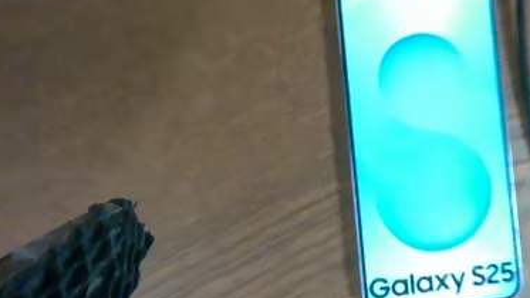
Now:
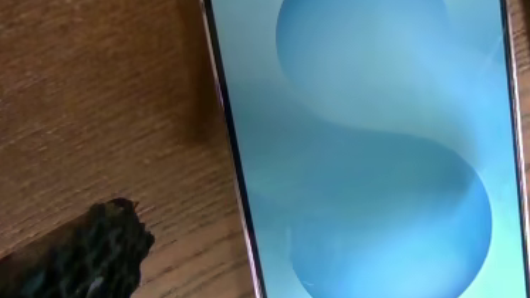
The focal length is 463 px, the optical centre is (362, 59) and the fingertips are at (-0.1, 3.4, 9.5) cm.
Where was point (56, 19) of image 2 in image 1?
[261, 62]
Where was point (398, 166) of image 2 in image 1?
[439, 151]
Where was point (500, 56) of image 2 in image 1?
[495, 94]
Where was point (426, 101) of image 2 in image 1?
[455, 115]
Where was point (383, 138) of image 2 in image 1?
[431, 135]
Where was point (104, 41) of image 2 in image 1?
[283, 74]
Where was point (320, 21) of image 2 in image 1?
[401, 70]
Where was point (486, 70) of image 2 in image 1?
[488, 100]
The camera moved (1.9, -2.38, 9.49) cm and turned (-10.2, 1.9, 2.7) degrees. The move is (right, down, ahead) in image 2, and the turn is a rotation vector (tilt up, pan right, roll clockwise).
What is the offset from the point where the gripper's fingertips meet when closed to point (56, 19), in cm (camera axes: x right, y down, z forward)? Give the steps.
In image 1: (261, 62)
Lens distortion: small
Without the rotation = (261, 62) rotated by (10.2, -1.9, -2.7) degrees = (242, -16)
Parallax in x = 242 - 56 = 186 px
Pixels from centre = 242 - 362 = -120 px
Depth = (focal length * move right - pixels from centre * move ahead) / parallax = (463 * 1.9 - (-120) * 9.49) / 186 = (879.7 - (-1138.8)) / 186 = 2018.5 / 186 = 10.9 cm
Right of the camera = (x - centre x) * depth / focal length = (56 - 362) * 10.9 / 463 = -7.2 cm
Down from the camera = (y - centre y) * depth / focal length = (19 - 59) * 10.9 / 463 = -0.9 cm
Offset = (right, down, depth) - fingertips = (-7.2, -0.9, 10.9) - (-0.1, 3.4, 9.5) = (-7.1, -4.3, 1.4) cm
Between the fingers? no
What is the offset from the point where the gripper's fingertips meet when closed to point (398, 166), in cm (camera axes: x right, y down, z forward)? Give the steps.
In image 1: (439, 151)
Lens distortion: small
Without the rotation = (439, 151) rotated by (10.2, -1.9, -2.7) degrees = (424, 64)
Parallax in y = 64 - 166 = -102 px
Pixels from centre = 64 - 59 = 5 px
Depth = (focal length * move down - pixels from centre * move ahead) / parallax = (463 * (-2.38) - 5 * 9.49) / (-102) = (-1101.94 - 47.45) / (-102) = -1149.39 / (-102) = 11.3 cm
Right of the camera = (x - centre x) * depth / focal length = (398 - 362) * 11.3 / 463 = 0.9 cm
Down from the camera = (y - centre y) * depth / focal length = (166 - 59) * 11.3 / 463 = 2.6 cm
Offset = (right, down, depth) - fingertips = (0.9, 2.6, 11.3) - (-0.1, 3.4, 9.5) = (1.0, -0.8, 1.8) cm
Between the fingers? no
